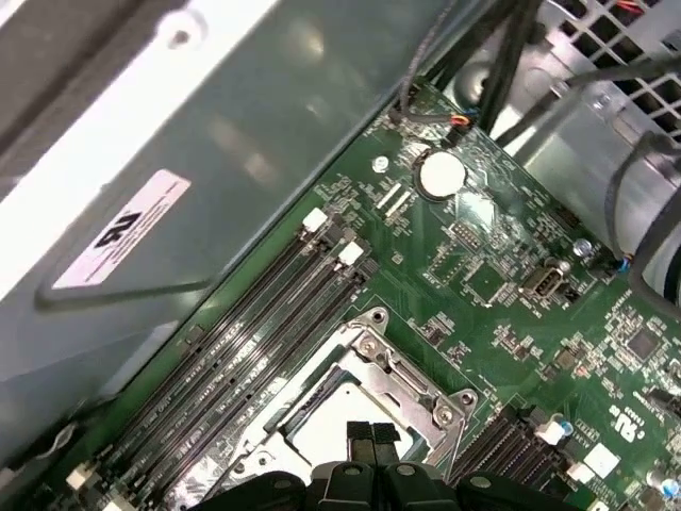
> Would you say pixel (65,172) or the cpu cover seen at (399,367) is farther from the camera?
cpu cover seen at (399,367)
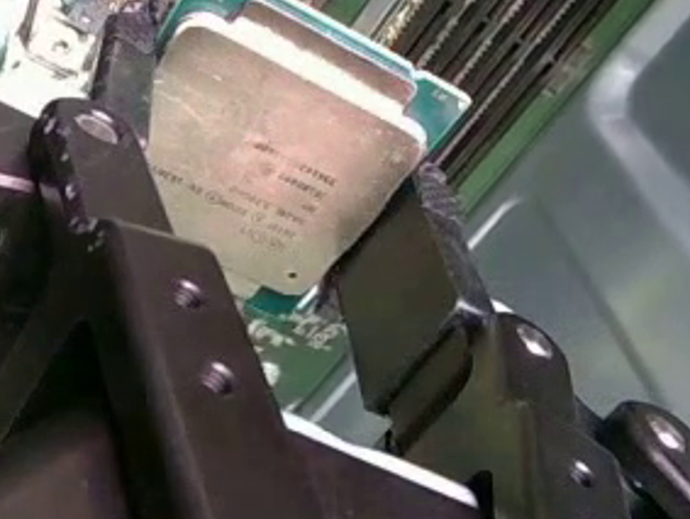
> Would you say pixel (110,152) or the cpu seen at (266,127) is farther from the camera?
cpu seen at (266,127)
